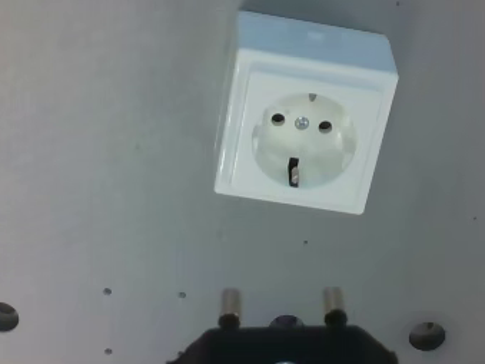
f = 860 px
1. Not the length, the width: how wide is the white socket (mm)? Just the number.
60
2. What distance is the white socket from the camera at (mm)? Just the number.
319
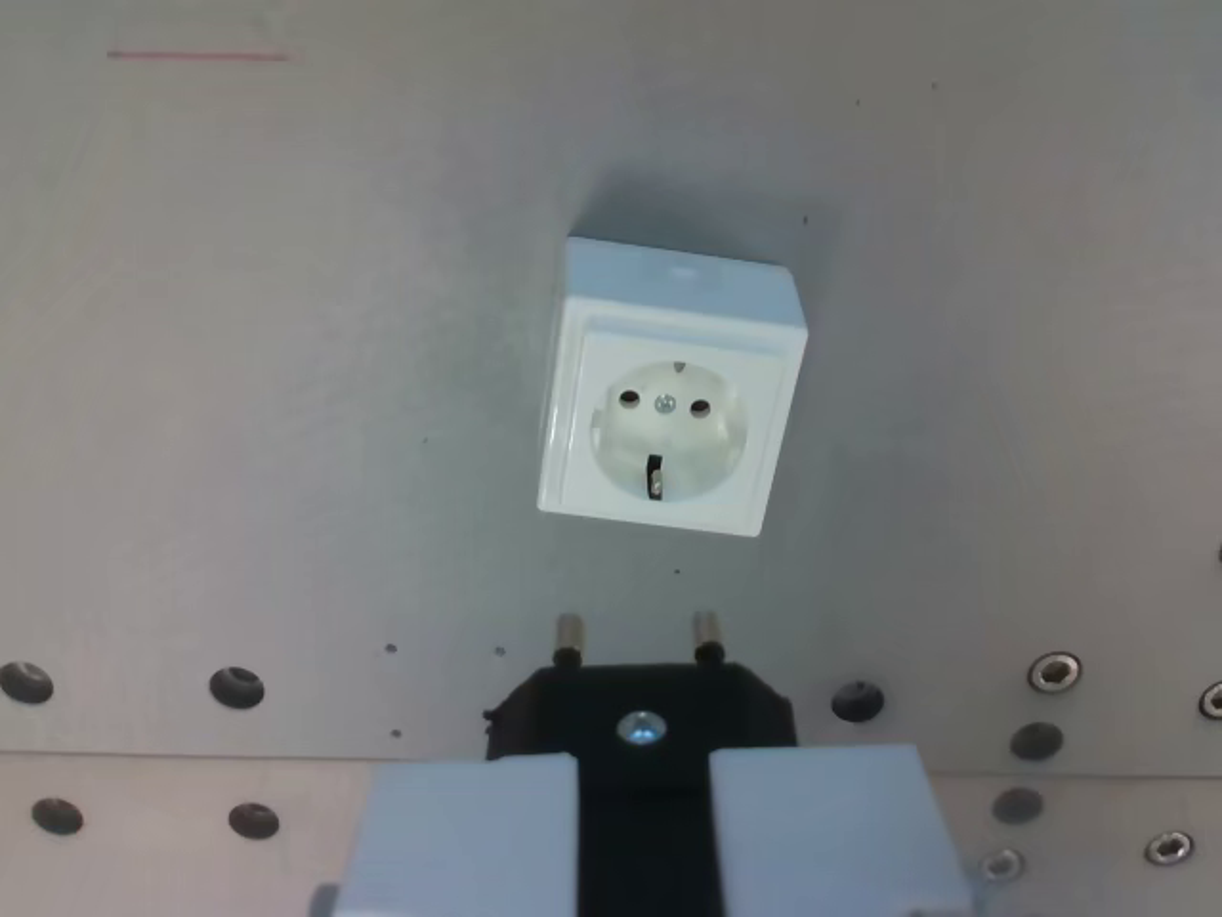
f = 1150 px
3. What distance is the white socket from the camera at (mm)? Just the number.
283
